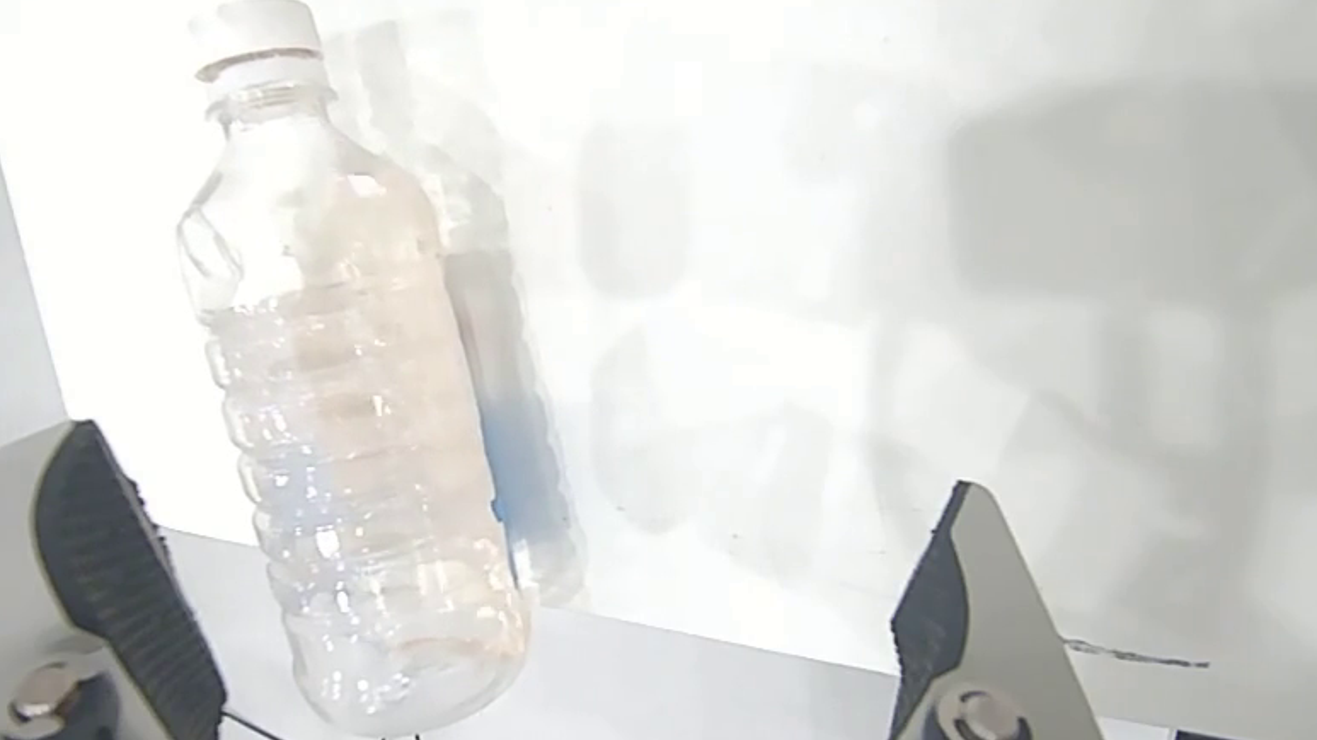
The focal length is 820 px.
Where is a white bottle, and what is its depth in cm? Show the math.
Position in the image: (319, 295)
Edges: (251, 0), (425, 730)
Size in pixels = √((425 - 251)² + (730 - 0)²) = 750 px
Physical size ≈ 18.1 cm
Distance = focal length · physical size / size in pixels = 820 · 18.1 / 750 = 19.8 cm
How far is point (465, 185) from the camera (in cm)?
21.7
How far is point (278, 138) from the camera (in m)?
0.189
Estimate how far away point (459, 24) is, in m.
0.203
